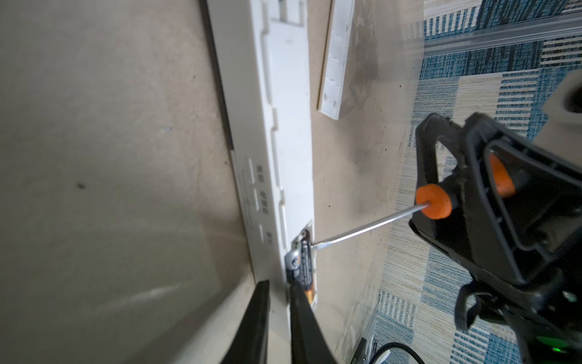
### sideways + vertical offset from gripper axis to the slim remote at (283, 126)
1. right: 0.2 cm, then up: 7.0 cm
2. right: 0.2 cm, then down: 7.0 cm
1.

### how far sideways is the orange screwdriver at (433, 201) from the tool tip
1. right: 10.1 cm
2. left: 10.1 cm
1.

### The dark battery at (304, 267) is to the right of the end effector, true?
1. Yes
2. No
1.

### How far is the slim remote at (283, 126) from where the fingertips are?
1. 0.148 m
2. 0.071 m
2.

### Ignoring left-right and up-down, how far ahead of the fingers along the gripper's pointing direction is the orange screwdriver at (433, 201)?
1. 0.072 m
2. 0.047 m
2.

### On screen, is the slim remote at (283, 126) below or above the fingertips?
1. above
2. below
1.

